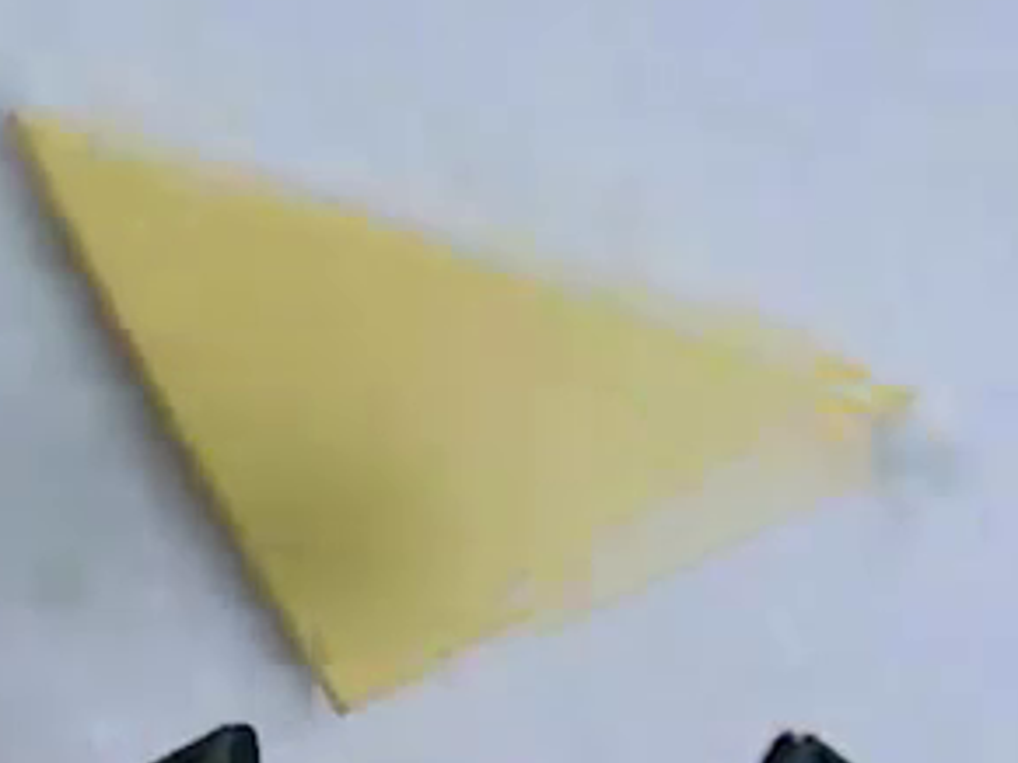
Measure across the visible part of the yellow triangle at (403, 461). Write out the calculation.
Real size ≈ 5.0 cm
Edge pixels: (334, 706), (464, 249)
Apparent size = √((464 - 334)² + (706 - 249)²) = 475 px
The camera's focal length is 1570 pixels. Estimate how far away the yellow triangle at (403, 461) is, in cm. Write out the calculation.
Depth = focal length · real size / apparent size = 1570 · 5.0 / 475 = 16.5 cm
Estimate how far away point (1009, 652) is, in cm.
17.9
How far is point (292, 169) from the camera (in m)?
0.16
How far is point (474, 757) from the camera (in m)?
0.17
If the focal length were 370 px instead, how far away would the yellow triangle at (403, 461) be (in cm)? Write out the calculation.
Depth = focal length · real size / apparent size = 370 · 5.0 / 475 = 3.9 cm
